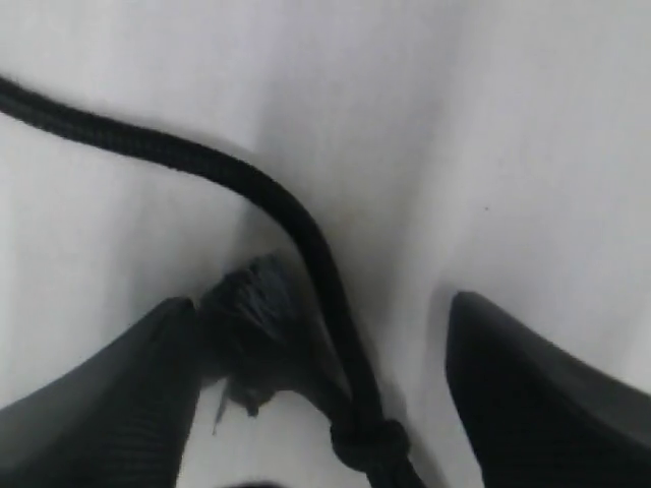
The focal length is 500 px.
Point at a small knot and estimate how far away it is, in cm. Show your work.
Pixel: (378, 446)
Edges: (333, 451), (409, 442)
Span in the image = √((409 − 333)² + (451 − 442)²) = 77 px
True span ≈ 2.0 cm
Distance from the camera = focal length × true span ÷ span in the image = 500 × 2.0 ÷ 77 = 13.0 cm
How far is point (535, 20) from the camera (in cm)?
11.5
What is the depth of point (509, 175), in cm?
12.3
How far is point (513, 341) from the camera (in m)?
0.09
